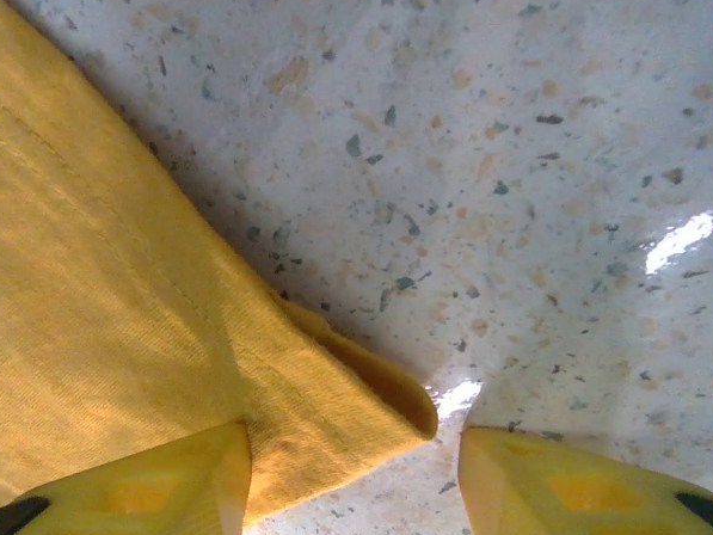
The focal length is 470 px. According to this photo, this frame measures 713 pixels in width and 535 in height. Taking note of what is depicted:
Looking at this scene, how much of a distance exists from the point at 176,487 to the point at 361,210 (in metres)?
0.05

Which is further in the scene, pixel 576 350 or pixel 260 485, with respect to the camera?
pixel 260 485

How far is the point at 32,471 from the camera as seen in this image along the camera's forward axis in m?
0.12

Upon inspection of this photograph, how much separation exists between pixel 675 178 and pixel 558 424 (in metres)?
0.04

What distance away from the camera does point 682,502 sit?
0.06m

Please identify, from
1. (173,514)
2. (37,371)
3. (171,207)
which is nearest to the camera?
(173,514)

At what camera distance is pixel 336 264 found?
8.1 cm

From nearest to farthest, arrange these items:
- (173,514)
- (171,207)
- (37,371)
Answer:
1. (173,514)
2. (171,207)
3. (37,371)

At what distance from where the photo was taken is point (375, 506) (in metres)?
0.10

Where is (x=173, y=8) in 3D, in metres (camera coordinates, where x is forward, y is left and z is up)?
(0.071, 0.028, 0.040)

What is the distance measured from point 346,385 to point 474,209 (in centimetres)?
3.8

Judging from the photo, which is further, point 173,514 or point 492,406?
point 492,406

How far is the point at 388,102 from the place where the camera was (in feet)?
0.23

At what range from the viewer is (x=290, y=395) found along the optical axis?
0.09 metres

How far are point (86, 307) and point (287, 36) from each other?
2.67 inches

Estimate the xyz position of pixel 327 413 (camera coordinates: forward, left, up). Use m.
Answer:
(0.089, 0.006, -0.028)

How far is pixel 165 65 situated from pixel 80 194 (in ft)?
0.10

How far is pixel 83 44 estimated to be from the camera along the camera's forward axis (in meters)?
0.08

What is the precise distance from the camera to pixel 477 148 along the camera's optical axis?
6.9 centimetres

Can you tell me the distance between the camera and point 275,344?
8.6 centimetres

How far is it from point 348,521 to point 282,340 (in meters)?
0.05

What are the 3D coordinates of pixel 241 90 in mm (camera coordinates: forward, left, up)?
(73, 18, 28)
